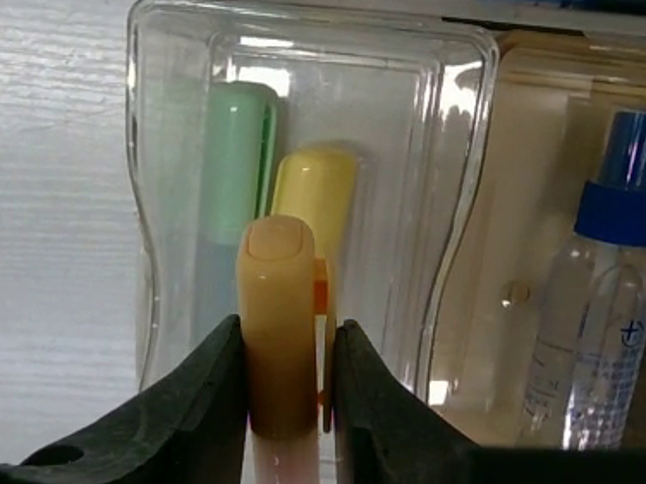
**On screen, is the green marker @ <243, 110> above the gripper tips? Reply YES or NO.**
YES

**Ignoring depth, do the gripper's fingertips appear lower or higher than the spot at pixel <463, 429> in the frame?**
higher

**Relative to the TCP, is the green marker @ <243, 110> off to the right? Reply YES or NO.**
NO

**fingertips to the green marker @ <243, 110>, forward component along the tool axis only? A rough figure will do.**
3 in

